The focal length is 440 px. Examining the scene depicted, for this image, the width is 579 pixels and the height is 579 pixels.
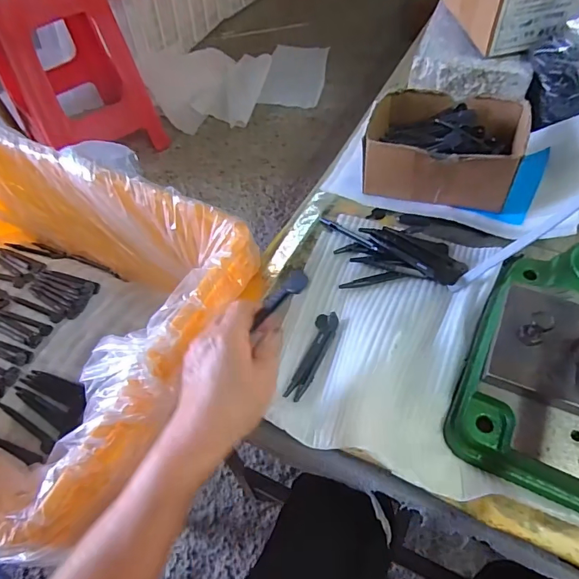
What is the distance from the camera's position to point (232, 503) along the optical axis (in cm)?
81.4

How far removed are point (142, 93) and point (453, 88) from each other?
101.2 cm

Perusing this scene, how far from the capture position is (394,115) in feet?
1.82

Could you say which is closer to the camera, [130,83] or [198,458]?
[198,458]

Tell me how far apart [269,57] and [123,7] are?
0.51 m

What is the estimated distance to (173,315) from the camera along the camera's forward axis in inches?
15.77

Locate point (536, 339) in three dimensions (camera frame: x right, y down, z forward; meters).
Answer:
(0.197, 0.042, 0.344)

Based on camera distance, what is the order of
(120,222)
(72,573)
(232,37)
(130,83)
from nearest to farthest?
1. (72,573)
2. (120,222)
3. (130,83)
4. (232,37)

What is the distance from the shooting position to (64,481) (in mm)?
313

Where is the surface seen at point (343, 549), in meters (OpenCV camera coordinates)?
(0.056, 0.269, 0.418)

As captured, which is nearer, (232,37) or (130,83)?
(130,83)

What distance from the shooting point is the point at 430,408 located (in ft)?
1.19

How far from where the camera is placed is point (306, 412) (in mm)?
360

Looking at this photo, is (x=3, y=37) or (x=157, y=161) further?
(x=157, y=161)

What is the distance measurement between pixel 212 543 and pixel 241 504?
0.284 feet

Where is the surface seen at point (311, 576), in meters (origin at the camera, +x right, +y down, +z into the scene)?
(0.022, 0.285, 0.399)

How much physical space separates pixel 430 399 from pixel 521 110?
35.3 cm

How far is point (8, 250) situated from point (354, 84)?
1.28 metres

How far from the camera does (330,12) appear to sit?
1983 millimetres

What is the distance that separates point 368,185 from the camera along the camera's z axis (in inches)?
20.57

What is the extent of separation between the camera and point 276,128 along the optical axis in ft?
4.90

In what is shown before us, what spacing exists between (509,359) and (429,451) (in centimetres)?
9.8

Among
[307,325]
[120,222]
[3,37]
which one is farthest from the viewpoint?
[3,37]
